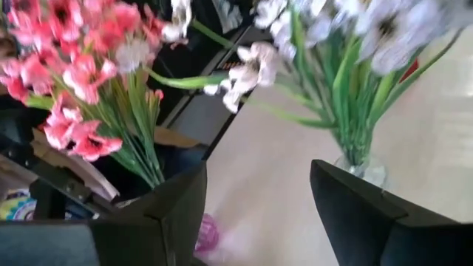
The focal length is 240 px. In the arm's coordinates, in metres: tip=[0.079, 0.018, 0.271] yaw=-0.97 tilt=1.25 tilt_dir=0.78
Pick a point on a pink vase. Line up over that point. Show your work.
Pink vase: at (208, 240)
Where the gripper would land: below the picture
Gap right in the picture ≈ -0.199 m
Gap up in the picture ≈ 0.112 m
Picture right, in the arm's axes = (cos(yaw), sin(yaw)) = (cos(-0.97), sin(-0.97)) = (0.565, -0.825)
Picture up, in the arm's axes = (-sin(yaw), cos(yaw)) = (0.825, 0.565)
Move = gap right · picture right + gap up · picture up = -0.199 · (0.565, -0.825) + 0.112 · (0.825, 0.565) = (-0.020, 0.227) m
New position = tip + move = (0.079, 0.018) + (-0.020, 0.227) = (0.059, 0.245) m
Length of the move = √((-0.020)² + 0.227²) = 0.228 m
Lined up to begin with (within 0.02 m)? 0.228 ≥ 0.02, so no
